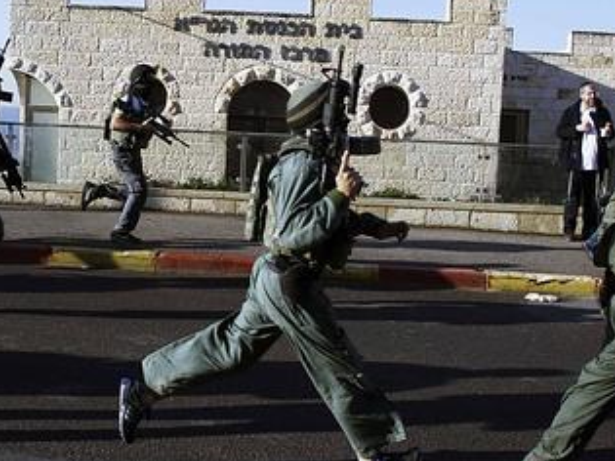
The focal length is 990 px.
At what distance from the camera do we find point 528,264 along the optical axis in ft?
33.7

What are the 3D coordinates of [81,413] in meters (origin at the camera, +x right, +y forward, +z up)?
(-1.13, 4.88, -0.91)

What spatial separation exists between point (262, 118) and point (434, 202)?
8495 mm

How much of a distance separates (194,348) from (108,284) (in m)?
4.45

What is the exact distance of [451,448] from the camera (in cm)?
469

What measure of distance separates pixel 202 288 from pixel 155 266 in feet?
3.46

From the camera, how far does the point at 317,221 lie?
381cm

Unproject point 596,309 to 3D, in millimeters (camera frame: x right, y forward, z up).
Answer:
(2491, 8766, -681)

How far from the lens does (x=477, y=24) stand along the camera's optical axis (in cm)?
2071

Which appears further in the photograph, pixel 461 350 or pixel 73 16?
pixel 73 16

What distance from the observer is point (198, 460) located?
14.2 feet

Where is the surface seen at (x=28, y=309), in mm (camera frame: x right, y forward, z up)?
(-2072, 7242, -588)

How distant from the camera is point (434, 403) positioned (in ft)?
17.8

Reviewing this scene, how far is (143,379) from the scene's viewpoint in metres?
4.42

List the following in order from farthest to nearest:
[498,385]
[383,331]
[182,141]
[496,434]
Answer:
[182,141]
[383,331]
[498,385]
[496,434]

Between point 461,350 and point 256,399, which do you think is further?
point 461,350

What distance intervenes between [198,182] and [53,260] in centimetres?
460

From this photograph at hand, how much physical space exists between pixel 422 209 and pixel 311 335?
9502 mm

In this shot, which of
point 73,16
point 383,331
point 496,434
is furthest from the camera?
point 73,16

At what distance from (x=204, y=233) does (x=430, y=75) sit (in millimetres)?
10596

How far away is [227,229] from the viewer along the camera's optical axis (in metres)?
11.9

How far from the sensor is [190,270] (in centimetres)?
957

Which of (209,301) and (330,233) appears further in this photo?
(209,301)
